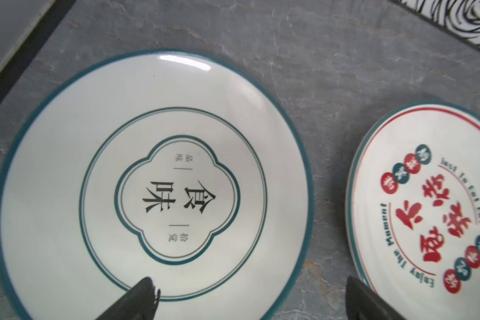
(1) With depth held fixed, what translation aligns the gripper with the teal-rimmed emblem plate seen at x=150, y=199 in centimeters? Digits only. Use signs: + is left and down.
Solution: [+7, +0]
(2) Sideways, where's the red-character plate seen at x=441, y=225 compared to the fingertips in centimeters? Digits only. Use signs: + is left.
Solution: -18
(3) What depth would a depth sensor at the camera report for the teal-rimmed emblem plate seen at x=150, y=199 in centimeters? Digits only.
Solution: 15
